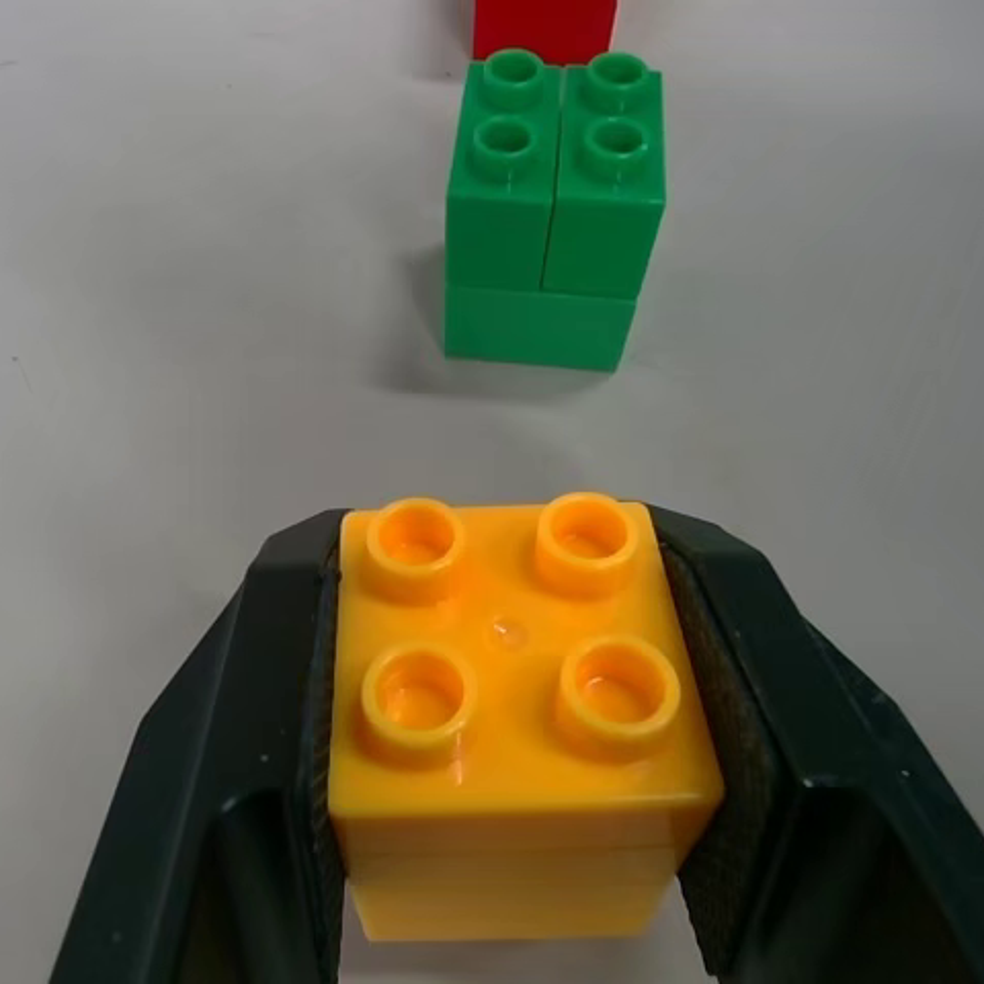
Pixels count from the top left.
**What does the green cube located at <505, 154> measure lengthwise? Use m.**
~0.038 metres.

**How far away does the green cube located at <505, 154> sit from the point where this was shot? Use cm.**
~11.8 centimetres.

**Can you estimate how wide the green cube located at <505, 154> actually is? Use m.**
~0.015 metres.

